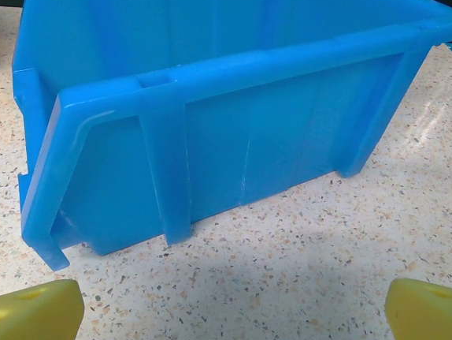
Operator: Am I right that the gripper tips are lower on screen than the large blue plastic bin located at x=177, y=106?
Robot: yes
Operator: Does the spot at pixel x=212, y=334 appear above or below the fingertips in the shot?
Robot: below
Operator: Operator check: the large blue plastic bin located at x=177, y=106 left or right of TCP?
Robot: left
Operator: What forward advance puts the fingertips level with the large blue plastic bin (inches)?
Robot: 1.9
